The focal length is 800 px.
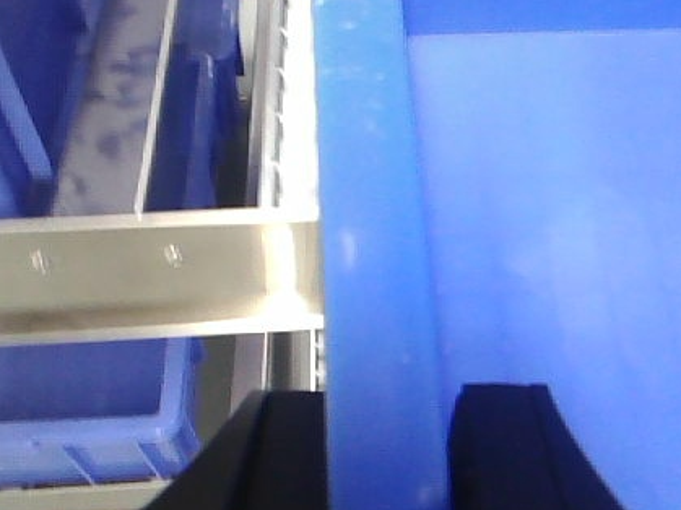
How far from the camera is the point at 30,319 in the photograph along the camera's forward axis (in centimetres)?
40.3

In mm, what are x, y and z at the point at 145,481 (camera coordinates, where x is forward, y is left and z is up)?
(837, 195, -227)

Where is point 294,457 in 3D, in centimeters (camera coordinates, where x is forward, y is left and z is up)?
(9.7, 0.5, -2.4)

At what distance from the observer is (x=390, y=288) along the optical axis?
0.102 metres

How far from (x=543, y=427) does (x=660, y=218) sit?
208 millimetres

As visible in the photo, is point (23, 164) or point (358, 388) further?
point (23, 164)

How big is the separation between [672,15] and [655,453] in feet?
0.537

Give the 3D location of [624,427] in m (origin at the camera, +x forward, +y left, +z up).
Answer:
(0.274, -0.097, -0.059)

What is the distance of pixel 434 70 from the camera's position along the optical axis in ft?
1.062

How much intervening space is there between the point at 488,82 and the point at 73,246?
19.5 centimetres

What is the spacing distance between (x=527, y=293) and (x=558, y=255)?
1.8 centimetres

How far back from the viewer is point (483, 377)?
0.280 metres

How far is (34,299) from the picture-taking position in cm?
39.4

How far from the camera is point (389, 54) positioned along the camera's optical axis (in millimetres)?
114

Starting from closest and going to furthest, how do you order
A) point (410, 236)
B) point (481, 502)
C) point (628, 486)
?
point (481, 502), point (410, 236), point (628, 486)

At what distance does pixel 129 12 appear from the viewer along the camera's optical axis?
439 millimetres

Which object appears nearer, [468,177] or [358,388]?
[358,388]

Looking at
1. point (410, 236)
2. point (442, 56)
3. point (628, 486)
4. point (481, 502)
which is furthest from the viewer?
point (442, 56)

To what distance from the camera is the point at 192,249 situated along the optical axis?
14.67 inches

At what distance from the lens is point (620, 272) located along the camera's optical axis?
0.921 ft
